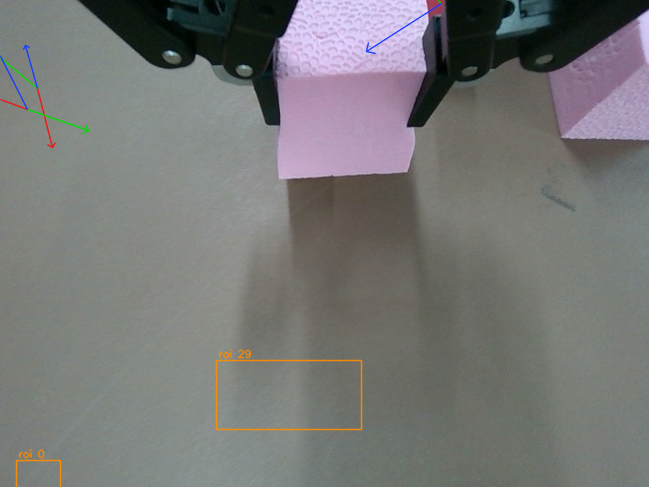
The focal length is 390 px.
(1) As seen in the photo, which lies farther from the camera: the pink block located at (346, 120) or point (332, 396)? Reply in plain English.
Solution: Of the pink block located at (346, 120) and point (332, 396), the one sitting further away is point (332, 396).
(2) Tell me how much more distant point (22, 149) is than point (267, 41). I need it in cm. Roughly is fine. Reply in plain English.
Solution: Relative to point (267, 41), point (22, 149) is further back by 11 centimeters.
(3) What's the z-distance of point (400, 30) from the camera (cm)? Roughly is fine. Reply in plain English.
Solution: The z-distance from the camera to point (400, 30) is 14 centimeters.
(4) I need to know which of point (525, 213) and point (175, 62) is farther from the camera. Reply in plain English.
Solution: Out of point (525, 213) and point (175, 62), the one further from the camera is point (525, 213).
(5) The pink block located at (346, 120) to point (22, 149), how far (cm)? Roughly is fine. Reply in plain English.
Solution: distance from the pink block located at (346, 120) to point (22, 149) is roughly 18 centimeters
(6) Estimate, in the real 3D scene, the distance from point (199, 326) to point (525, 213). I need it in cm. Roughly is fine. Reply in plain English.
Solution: Measured point to point, point (199, 326) and point (525, 213) are 18 centimeters apart.
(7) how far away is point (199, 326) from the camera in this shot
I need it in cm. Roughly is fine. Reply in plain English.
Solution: The camera is separated from point (199, 326) by 19 centimeters.
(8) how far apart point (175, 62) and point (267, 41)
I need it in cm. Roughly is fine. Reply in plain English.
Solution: The actual distance between point (175, 62) and point (267, 41) is close to 3 centimeters.
